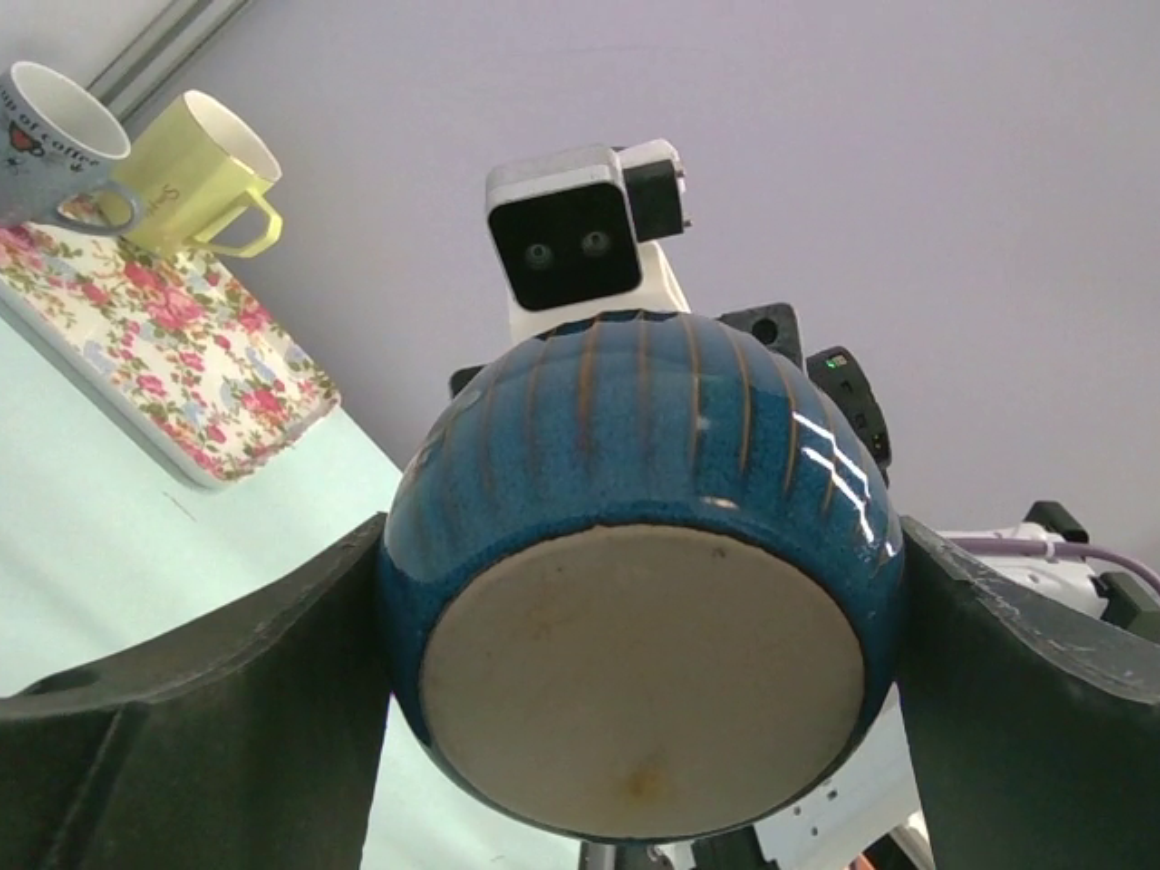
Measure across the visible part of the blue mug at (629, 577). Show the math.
Real span ≈ 7.5 cm
Edge pixels: (382, 601), (901, 552)
Span in the image = √((901 - 382)² + (601 - 552)²) = 521 px
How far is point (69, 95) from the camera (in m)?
0.489
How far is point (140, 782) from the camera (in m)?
0.062
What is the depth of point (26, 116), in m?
0.448
